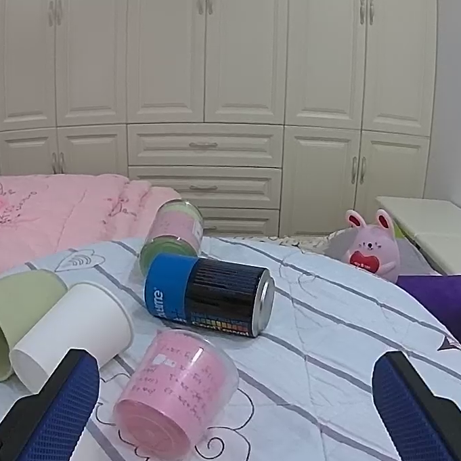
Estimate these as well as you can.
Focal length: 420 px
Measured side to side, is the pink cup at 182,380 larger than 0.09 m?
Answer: no
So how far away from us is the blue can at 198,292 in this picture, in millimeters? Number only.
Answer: 366
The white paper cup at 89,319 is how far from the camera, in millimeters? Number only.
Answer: 300
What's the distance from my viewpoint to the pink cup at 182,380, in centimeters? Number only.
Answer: 24.4
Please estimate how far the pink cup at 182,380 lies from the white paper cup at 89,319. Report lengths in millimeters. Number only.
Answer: 100
